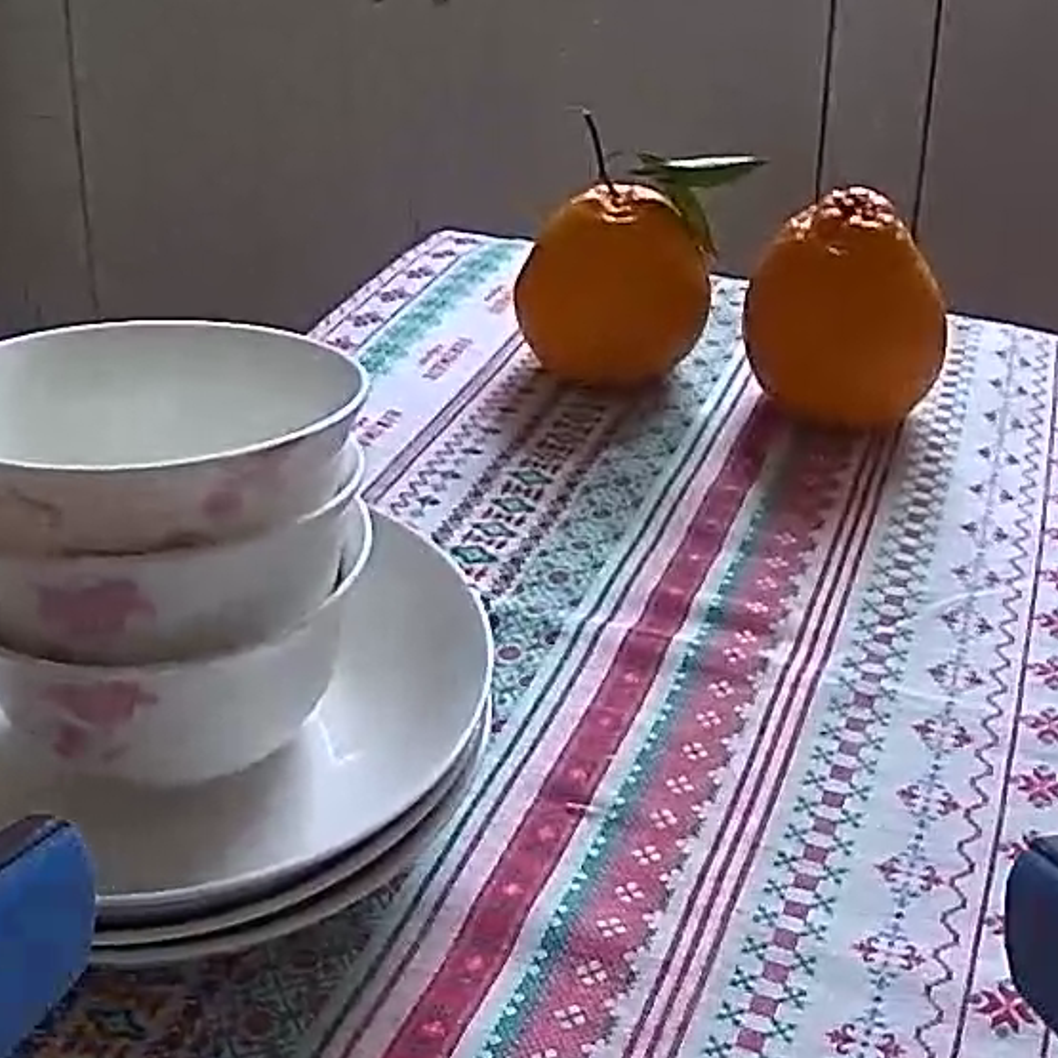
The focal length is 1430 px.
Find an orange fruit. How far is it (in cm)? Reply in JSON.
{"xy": [841, 317], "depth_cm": 52.1}
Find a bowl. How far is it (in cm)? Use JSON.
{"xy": [56, 420], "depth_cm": 33.9}
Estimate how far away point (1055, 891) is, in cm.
12.1
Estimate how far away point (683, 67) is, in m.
1.153
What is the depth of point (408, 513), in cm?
49.5
